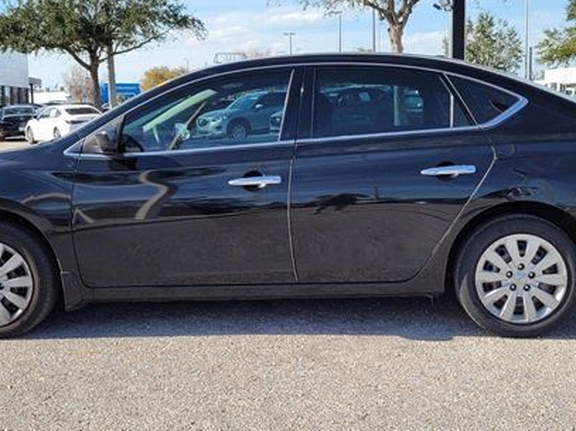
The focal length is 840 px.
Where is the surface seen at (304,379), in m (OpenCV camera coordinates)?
(0.09, 0.87, 4.44)

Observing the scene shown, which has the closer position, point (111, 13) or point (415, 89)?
point (415, 89)

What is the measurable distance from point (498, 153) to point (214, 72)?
1.82 meters

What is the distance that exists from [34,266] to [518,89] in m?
3.17

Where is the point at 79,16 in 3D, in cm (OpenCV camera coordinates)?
(-894, -858, 3582)

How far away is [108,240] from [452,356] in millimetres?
2140

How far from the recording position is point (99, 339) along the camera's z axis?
17.0 ft

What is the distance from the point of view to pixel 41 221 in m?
5.06

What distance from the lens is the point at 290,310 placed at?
5768 mm

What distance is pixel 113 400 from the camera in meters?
4.18

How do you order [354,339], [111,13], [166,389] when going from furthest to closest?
[111,13]
[354,339]
[166,389]

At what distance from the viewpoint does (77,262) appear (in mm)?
5086

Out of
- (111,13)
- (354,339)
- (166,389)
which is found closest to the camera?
(166,389)

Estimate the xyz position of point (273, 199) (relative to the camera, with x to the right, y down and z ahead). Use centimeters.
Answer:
(-8, -9, 498)

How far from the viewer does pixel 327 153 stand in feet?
16.6

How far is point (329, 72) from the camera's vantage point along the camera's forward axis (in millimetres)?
5206

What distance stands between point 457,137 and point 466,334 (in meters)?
1.22

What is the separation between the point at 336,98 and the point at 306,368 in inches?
65.9

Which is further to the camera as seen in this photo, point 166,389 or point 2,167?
point 2,167

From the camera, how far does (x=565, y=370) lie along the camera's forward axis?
4.53 meters

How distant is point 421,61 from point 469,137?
0.59m

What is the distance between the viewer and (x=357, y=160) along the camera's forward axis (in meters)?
5.02
